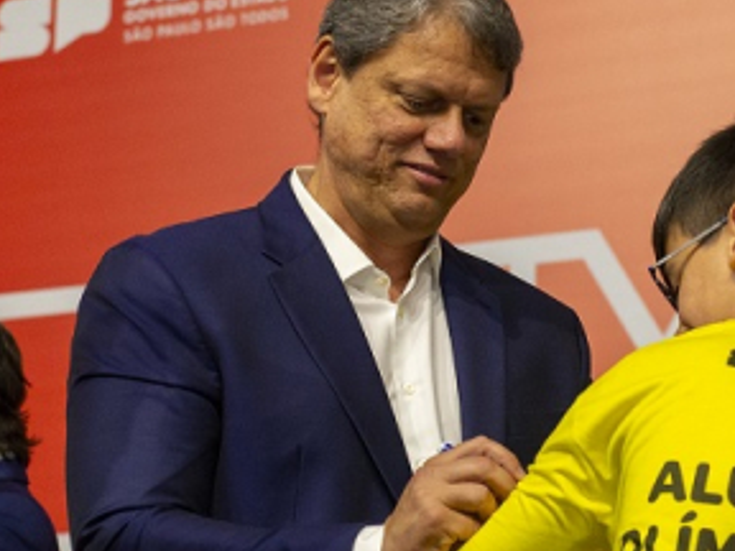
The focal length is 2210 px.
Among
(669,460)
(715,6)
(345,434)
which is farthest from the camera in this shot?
(715,6)

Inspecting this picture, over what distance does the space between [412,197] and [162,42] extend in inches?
74.7

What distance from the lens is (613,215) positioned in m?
3.78

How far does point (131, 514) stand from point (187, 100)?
83.7 inches

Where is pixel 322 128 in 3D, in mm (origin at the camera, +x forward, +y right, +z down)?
(2595, -52, -172)

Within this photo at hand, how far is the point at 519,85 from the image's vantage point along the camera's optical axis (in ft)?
12.8

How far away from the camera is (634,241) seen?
148 inches

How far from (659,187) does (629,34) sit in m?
0.28

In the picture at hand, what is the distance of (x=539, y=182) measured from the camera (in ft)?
12.7

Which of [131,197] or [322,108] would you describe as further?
[131,197]

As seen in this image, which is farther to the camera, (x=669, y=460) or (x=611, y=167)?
(x=611, y=167)

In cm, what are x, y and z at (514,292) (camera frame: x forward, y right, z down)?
(259, 17, 2)

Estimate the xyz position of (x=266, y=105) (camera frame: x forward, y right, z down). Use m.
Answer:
(4.16, -0.19, -0.32)

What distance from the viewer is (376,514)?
2306mm

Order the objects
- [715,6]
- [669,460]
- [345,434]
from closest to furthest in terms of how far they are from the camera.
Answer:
[669,460], [345,434], [715,6]

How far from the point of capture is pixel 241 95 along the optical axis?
13.7 ft

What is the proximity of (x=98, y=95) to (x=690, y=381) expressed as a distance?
8.48 ft

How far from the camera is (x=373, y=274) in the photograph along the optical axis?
251cm

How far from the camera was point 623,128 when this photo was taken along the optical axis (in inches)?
150

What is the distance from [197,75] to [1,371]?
2.70 ft

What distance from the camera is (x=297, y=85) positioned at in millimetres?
4146

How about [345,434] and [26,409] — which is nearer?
[345,434]

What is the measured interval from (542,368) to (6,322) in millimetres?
2062
